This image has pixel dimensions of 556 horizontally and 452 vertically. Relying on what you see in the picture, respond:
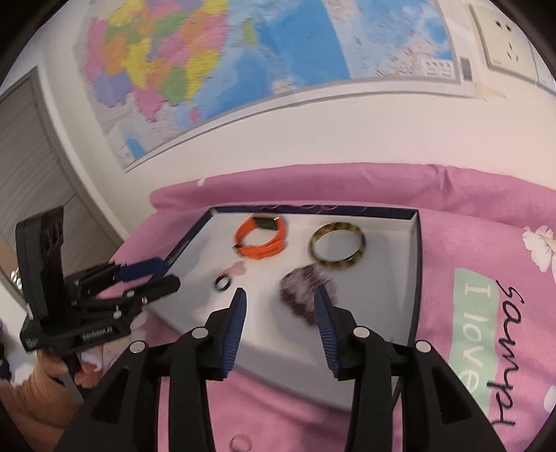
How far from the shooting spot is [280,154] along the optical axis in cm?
31.1

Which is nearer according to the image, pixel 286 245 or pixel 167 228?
pixel 286 245

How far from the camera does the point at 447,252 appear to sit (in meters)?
0.162

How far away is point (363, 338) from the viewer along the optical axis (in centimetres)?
7.2

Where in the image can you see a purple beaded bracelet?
[306, 288]

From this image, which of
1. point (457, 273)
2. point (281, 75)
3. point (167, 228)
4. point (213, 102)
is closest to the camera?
point (457, 273)

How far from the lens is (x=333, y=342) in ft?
0.252

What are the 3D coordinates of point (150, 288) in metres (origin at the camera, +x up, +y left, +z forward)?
(-0.040, 0.109, 0.155)

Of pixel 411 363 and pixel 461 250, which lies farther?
pixel 461 250

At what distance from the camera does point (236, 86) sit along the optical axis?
0.817ft

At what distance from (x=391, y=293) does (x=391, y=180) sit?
14.7cm

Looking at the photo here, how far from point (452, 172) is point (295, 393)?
0.286 meters

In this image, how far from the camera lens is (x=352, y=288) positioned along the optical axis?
0.182 m

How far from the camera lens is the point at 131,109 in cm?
36.1

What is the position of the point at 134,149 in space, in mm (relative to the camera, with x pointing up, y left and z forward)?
(266, 422, 475)

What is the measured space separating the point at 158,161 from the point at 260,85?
37.0cm

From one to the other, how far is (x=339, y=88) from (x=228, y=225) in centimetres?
24.9

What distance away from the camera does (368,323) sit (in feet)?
0.504
